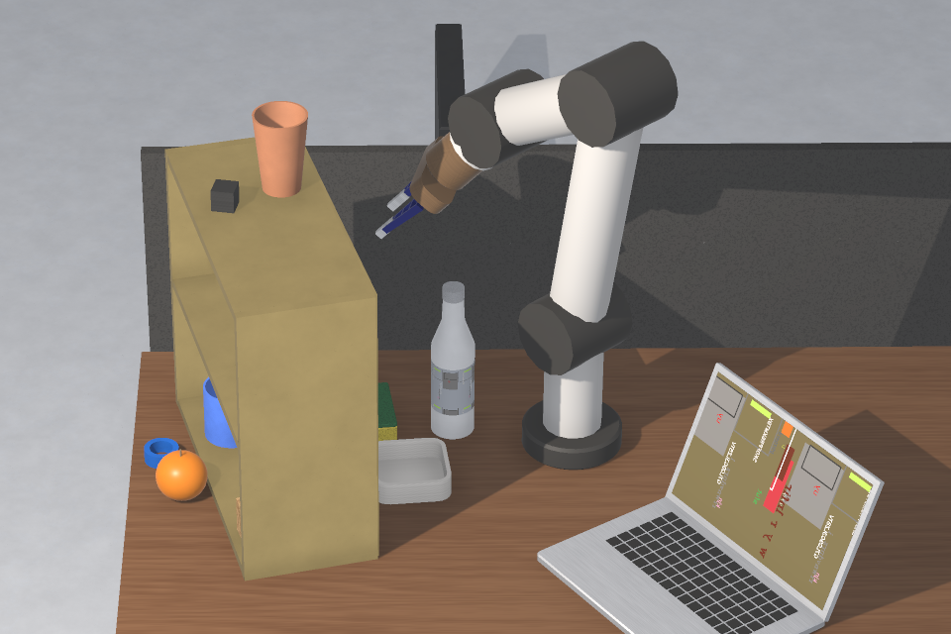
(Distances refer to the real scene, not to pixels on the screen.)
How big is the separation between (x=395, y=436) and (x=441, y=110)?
5.396ft

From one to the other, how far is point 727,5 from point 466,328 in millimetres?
2690

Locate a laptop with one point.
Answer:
(730, 529)

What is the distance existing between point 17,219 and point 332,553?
2.169 meters

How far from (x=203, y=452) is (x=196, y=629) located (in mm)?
375

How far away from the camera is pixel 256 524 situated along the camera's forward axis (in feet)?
15.248

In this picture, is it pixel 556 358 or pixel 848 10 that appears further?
pixel 848 10

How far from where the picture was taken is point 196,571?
470.9cm

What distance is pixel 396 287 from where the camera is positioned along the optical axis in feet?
17.874

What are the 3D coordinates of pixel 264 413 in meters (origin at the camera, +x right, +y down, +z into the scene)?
(-0.267, 0.123, 4.557)

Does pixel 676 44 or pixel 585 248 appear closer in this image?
pixel 585 248

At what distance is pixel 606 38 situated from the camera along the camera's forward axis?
24.020 ft

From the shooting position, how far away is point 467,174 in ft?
16.292

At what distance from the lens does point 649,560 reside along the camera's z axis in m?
4.716

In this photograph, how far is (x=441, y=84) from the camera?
6.569 meters

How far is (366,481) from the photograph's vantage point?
4661 mm

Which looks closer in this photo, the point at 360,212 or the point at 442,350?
the point at 442,350

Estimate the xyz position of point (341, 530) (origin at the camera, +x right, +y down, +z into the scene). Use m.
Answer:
(-0.175, 0.279, 4.692)
